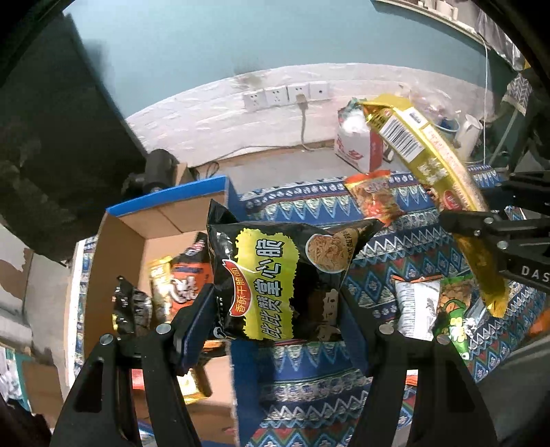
### what is distance of point (281, 178) to the camera
874 mm.

### please estimate depth for point (354, 396)
186 mm.

### If I'm looking through this camera, how far away is point (340, 149)?
774 mm.

